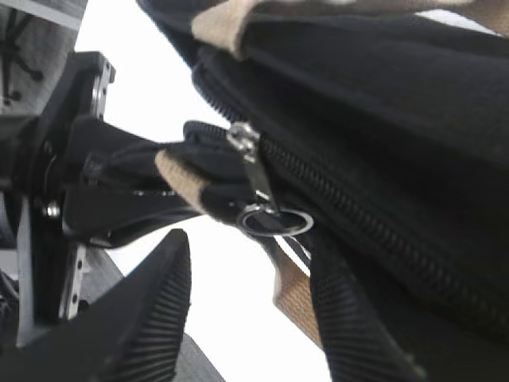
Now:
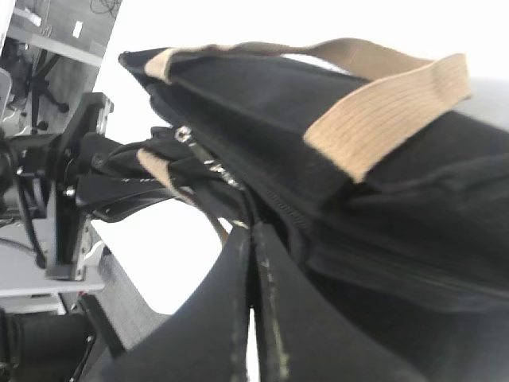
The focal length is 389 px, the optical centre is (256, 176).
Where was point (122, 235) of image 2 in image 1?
hidden
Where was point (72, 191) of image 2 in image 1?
[57, 210]
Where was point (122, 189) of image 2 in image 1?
[130, 207]
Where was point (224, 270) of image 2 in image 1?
on the gripper
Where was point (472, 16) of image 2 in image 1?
out of view
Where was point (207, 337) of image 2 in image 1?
on the gripper
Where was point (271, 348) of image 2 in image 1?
on the gripper
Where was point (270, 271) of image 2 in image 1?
on the gripper
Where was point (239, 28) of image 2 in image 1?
out of view
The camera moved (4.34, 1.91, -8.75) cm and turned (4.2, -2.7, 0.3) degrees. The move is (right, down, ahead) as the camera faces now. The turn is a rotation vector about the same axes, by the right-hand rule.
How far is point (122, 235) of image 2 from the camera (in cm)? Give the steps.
Same point in image 1: hidden, so can't triangulate
Depth by eye ≈ 56.8 cm
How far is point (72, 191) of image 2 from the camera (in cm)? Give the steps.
Same point in image 1: (57, 210)
Lens distortion: small
Corrected for the turn = (57, 210) rotated by (-4.2, 2.7, -0.3) degrees = (78, 239)
Disparity in y = 239 − 191 = 48 px
Pixels from centre = 239 − 176 = 63 px
Depth = (focal length × move down − pixels from centre × move ahead) ÷ disparity = (389 × 1.91 − 63 × (-8.75)) ÷ 48 = (742.99 − (-551.25)) ÷ 48 = 1294.24 ÷ 48 = 27.0 cm
